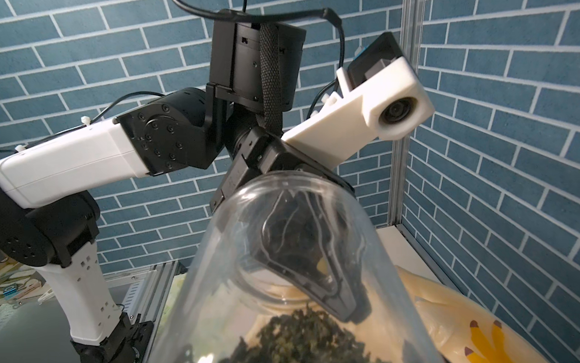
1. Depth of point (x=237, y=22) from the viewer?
around 7.2in
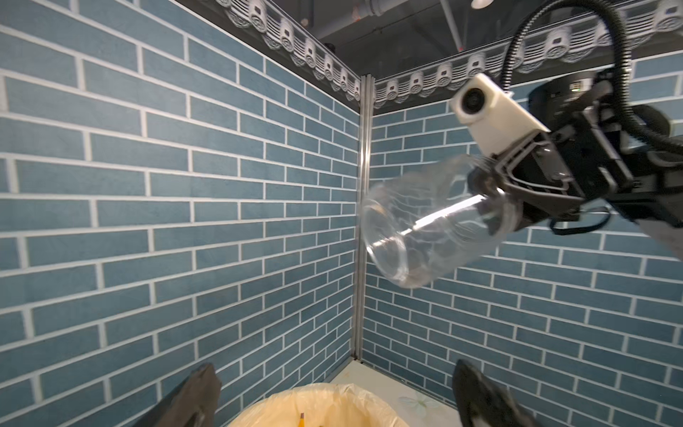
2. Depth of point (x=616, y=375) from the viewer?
around 21.4in
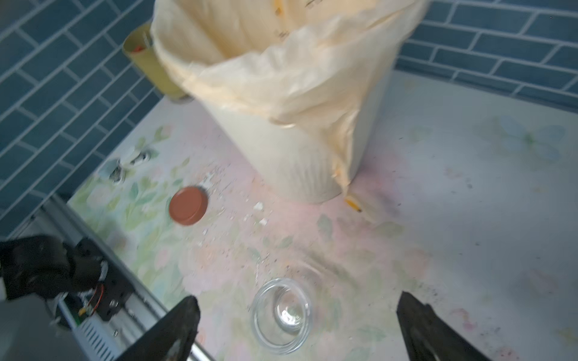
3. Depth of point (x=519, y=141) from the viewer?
around 15.6in
